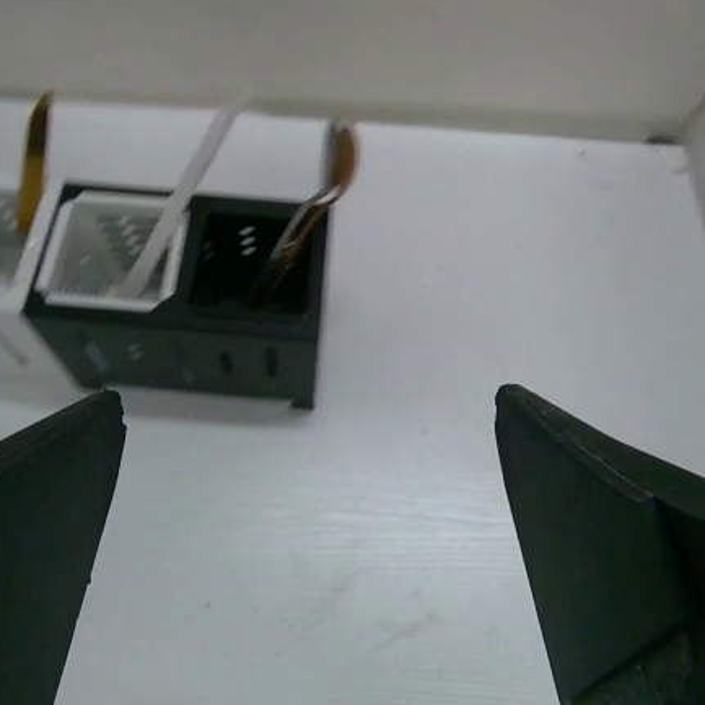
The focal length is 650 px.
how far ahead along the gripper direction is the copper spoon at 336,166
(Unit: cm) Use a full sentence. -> The gripper's remaining advance to be level with the copper spoon at 336,166 is 24.7 cm.
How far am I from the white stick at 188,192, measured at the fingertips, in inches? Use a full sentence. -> The distance from the fingertips to the white stick at 188,192 is 11.6 in.
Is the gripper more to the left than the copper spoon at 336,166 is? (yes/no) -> yes
